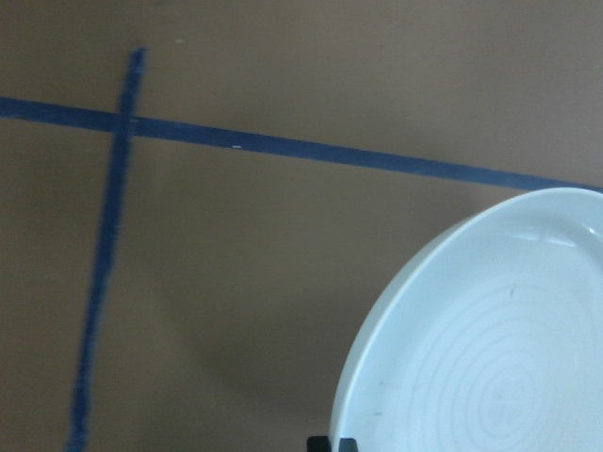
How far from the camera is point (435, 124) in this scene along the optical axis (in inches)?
10.66

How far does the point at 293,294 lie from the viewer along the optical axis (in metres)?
0.254

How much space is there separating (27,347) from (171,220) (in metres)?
0.093

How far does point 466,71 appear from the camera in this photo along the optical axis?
27.4cm

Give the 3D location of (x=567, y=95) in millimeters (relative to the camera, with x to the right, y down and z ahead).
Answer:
(182, -91, 298)

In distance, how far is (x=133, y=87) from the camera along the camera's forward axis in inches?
8.59

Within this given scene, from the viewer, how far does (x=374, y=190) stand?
26.3cm

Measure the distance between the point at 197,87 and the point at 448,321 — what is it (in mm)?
167

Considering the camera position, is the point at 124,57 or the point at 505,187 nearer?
the point at 124,57

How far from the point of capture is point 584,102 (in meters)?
0.303

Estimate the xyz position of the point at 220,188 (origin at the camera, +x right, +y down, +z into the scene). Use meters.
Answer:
(-0.044, -0.021, 0.236)

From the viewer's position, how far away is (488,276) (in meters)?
0.188

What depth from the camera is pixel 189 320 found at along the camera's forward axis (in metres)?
0.238

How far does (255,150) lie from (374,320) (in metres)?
0.120

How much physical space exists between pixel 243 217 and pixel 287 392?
0.350 feet

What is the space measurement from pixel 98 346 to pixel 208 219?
85 millimetres

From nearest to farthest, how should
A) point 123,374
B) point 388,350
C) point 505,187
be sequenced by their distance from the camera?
1. point 388,350
2. point 123,374
3. point 505,187

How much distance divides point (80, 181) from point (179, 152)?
0.050 metres

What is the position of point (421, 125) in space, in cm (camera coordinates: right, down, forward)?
(7.3, -6.3, 26.8)

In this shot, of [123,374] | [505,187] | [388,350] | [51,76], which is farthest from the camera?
[505,187]

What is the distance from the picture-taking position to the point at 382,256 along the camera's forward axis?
26.9 cm

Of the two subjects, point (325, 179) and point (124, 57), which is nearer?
point (124, 57)

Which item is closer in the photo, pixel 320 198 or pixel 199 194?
pixel 199 194
